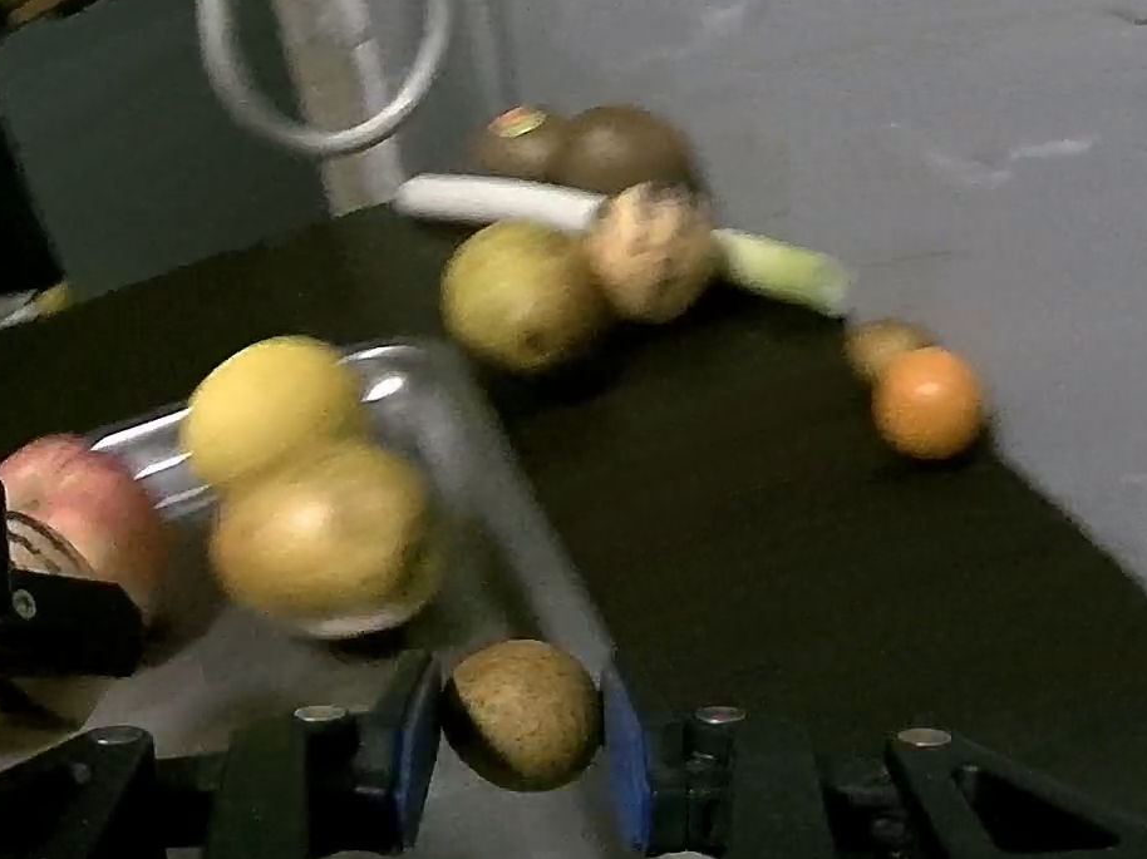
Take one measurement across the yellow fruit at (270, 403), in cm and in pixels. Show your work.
Physical size ≈ 5.6 cm
Endpoints: (183, 437), (352, 372)
Size in the image = sqrt((352 - 183)^2 + (437 - 372)^2) = 181 px
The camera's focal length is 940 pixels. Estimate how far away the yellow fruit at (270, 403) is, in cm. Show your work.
Distance from the camera = focal length * physical size / size in the image = 940 * 5.6 / 181 = 29.1 cm
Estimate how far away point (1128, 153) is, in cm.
18.4
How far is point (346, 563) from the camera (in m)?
0.221
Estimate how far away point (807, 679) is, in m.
0.219
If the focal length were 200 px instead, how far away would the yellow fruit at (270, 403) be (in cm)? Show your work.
Distance from the camera = focal length * physical size / size in the image = 200 * 5.6 / 181 = 6.2 cm
